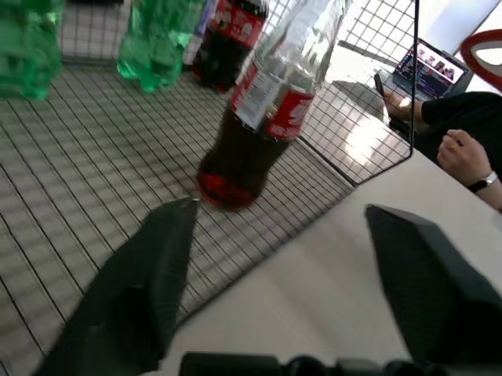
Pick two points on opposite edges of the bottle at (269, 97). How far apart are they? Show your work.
True span ≈ 4.7 cm
Opposite edges: (238, 83), (305, 114)
Apparent span = √((305 − 238)² + (114 − 83)²) = 74 px
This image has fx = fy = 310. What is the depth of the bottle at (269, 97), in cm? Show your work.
Depth = focal length × true span ÷ apparent span = 310 × 4.7 ÷ 74 = 19.7 cm
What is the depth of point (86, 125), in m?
0.238
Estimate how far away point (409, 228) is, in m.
0.079
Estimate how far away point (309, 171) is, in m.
0.333
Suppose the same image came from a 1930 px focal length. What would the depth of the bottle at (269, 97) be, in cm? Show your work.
Depth = focal length × true span ÷ apparent span = 1930 × 4.7 ÷ 74 = 122.6 cm
